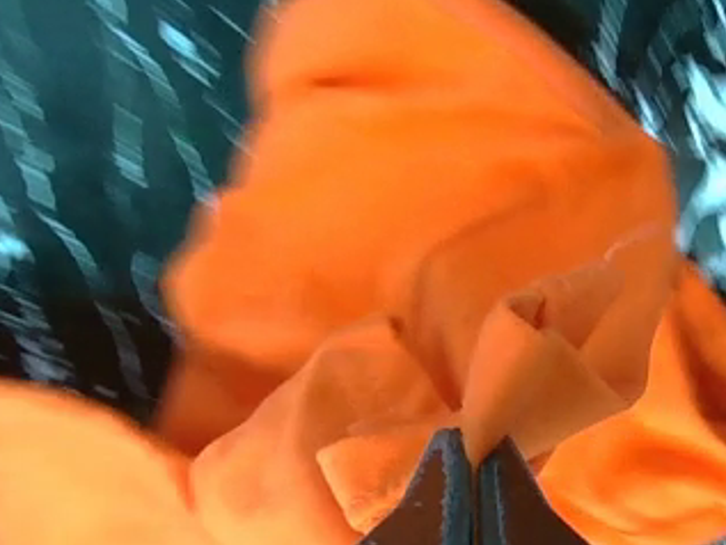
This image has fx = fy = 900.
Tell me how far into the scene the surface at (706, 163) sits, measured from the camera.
The distance between the lens and the surface at (706, 163) is 26.9 centimeters.

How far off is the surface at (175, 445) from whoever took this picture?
From the viewpoint of this photo, the surface at (175, 445) is 36.3 centimeters away.

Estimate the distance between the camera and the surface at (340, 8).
In camera coordinates, the surface at (340, 8) has a depth of 29.3 centimeters.

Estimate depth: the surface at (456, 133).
The distance between the camera and the surface at (456, 133) comes out to 28.2 centimeters.

